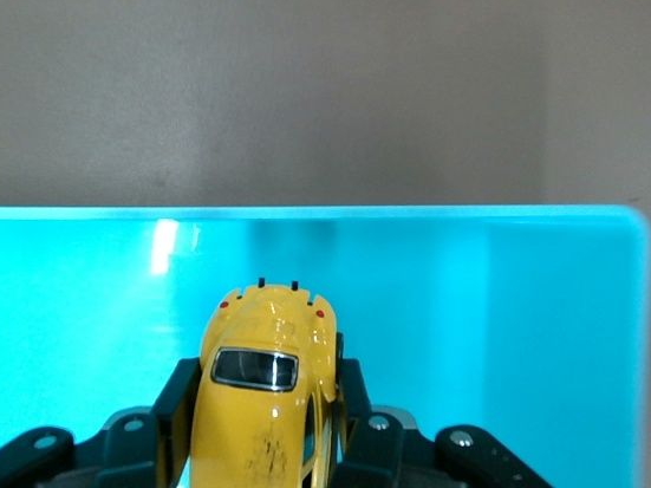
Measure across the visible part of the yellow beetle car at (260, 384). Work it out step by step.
Real span ≈ 4.1 cm
Endpoints: (200, 383), (335, 386)
Span in the image = √((335 - 200)² + (386 - 383)²) = 135 px
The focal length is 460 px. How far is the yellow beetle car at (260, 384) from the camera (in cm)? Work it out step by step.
Depth = focal length × real span / span in the image = 460 × 4.1 / 135 = 14.0 cm
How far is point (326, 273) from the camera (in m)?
0.254
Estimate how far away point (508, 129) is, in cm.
26.7
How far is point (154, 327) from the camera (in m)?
0.245
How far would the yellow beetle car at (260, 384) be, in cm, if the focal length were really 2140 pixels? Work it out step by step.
Depth = focal length × real span / span in the image = 2140 × 4.1 / 135 = 65.0 cm
